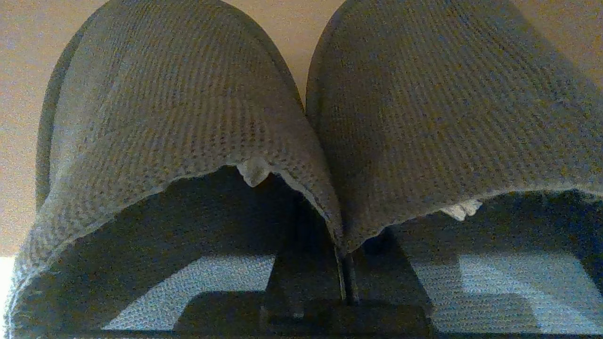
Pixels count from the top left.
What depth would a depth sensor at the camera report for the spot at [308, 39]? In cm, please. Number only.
19.5

